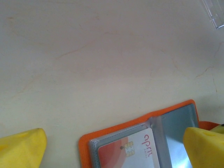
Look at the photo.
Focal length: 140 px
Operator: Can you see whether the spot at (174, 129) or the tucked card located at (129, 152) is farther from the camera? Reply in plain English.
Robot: That would be the spot at (174, 129).
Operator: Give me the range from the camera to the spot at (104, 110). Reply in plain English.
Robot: Depth: 4.9 inches.
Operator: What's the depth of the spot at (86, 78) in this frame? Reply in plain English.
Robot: 4.8 inches.
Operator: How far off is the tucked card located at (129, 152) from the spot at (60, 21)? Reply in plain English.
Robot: That's roughly 5.1 inches.
